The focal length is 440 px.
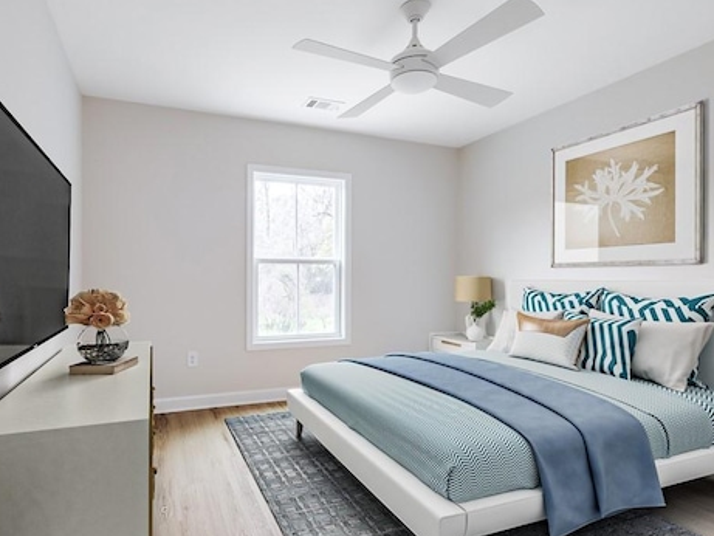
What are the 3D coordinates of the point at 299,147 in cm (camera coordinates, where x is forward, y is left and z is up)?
(416, 56, 112)

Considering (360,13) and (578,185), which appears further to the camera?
(578,185)

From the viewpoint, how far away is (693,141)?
10.0 feet

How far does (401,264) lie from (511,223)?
110 centimetres

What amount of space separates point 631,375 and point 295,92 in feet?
9.65

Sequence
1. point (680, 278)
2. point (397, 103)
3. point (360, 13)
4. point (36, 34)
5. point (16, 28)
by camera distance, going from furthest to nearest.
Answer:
1. point (397, 103)
2. point (680, 278)
3. point (360, 13)
4. point (36, 34)
5. point (16, 28)

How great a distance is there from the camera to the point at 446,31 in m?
2.65

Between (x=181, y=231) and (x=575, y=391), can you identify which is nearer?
(x=575, y=391)

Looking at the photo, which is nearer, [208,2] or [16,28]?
[16,28]

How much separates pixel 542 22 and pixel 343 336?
2912mm

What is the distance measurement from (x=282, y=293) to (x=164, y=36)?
2.30 m

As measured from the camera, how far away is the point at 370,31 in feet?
8.58

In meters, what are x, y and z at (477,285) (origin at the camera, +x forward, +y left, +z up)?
(4.40, -1.13, -0.18)

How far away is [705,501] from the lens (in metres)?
2.44

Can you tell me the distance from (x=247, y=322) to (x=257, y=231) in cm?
85

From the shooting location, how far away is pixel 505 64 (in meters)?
3.12

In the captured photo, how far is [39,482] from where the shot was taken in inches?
40.7

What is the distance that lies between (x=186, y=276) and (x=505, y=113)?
311 cm

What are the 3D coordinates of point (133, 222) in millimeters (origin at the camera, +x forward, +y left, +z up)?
(3449, 1853, 376)

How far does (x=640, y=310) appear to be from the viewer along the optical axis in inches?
118

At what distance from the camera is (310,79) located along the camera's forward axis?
3.20 meters

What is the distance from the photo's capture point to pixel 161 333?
3521mm

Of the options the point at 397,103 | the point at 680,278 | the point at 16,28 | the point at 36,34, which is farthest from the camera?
the point at 397,103
